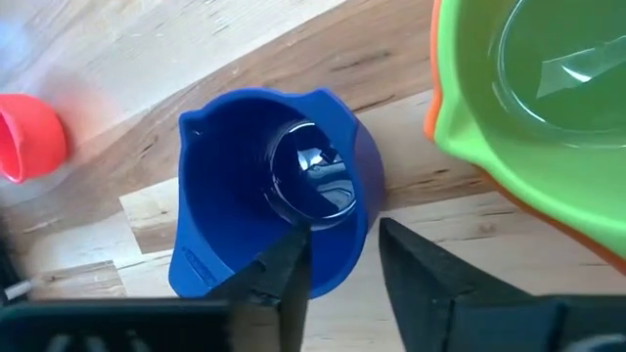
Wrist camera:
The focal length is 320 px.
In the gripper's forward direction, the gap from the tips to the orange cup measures 0.103 metres.
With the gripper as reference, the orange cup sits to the left.
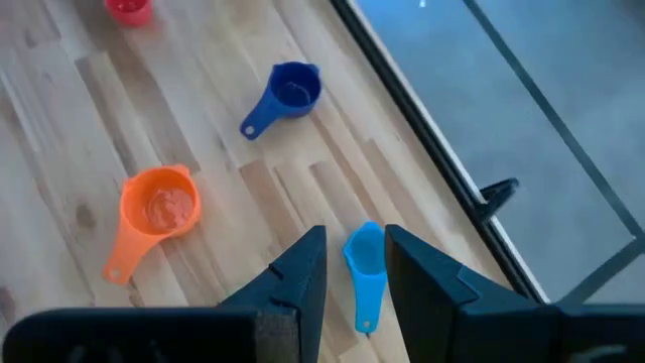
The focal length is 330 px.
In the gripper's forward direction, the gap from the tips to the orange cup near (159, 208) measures 0.297 metres.
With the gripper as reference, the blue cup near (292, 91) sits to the left.
